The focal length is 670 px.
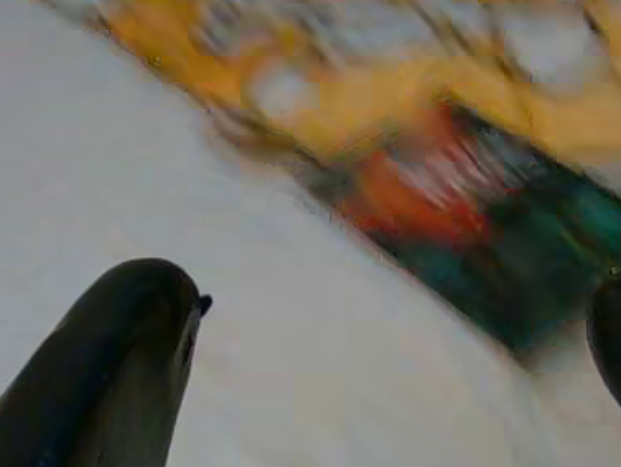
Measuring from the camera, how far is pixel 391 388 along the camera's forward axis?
1.000 ft

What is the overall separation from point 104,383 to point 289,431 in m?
0.226

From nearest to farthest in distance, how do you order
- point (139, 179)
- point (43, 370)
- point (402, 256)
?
point (43, 370) < point (402, 256) < point (139, 179)

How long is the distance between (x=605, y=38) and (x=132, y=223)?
15.28 inches

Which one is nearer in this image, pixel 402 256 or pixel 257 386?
pixel 257 386

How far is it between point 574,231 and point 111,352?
356 millimetres

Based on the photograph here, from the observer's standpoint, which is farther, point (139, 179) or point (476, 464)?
point (139, 179)

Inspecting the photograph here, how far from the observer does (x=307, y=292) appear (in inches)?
14.27

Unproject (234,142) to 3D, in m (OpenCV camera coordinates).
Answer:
(-0.058, -0.070, 0.519)

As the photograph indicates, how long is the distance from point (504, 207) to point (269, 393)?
193mm

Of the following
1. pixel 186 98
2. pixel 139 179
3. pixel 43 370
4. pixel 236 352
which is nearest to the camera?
pixel 43 370

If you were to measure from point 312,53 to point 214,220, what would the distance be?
27.4cm

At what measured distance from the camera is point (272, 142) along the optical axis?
495 mm

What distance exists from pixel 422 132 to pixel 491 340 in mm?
190

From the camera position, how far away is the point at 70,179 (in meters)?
0.472

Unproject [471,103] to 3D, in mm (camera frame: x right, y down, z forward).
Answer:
(120, -97, 490)

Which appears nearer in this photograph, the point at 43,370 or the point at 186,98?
the point at 43,370

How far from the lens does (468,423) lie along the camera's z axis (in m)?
0.292

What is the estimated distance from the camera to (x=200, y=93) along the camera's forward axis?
59.4 cm

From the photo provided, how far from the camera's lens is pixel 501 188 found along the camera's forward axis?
41.7 cm

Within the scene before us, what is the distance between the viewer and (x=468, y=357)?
32.1cm

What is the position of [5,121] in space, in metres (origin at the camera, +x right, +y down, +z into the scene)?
(-0.248, -0.091, 0.556)

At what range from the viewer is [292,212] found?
0.432 meters
